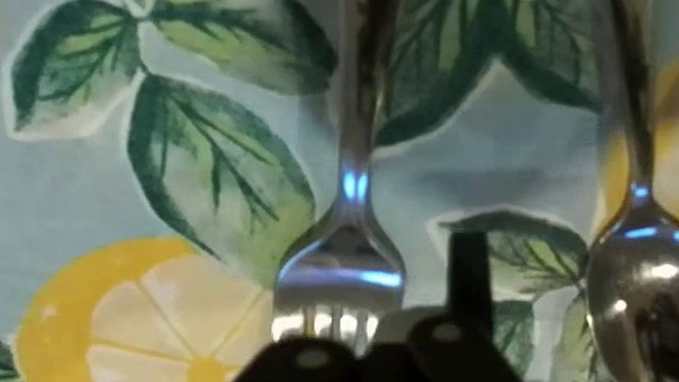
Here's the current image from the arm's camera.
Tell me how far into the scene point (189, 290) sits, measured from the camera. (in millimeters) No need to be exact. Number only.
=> 204
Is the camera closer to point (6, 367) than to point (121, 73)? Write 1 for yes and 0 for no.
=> 0
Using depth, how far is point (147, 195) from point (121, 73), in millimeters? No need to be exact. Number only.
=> 28
